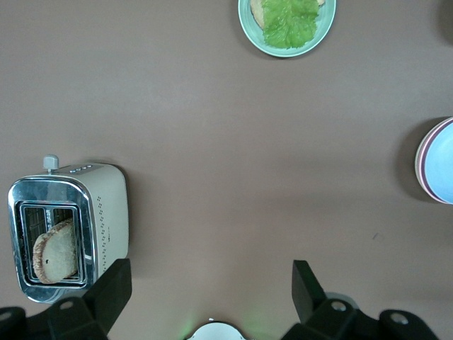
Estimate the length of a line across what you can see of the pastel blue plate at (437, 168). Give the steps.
Real size: about 13.6 cm
Opposite edges: (438, 133), (438, 196)
Size in the image = 196 - 133 = 63 px
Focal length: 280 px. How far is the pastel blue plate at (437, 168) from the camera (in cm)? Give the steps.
Depth = focal length * real size / size in the image = 280 * 13.6 / 63 = 60.4 cm
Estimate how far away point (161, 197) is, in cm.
65.6
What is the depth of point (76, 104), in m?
0.622
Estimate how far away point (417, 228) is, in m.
0.659
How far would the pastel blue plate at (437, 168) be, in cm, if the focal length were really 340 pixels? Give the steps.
Depth = focal length * real size / size in the image = 340 * 13.6 / 63 = 73.4 cm
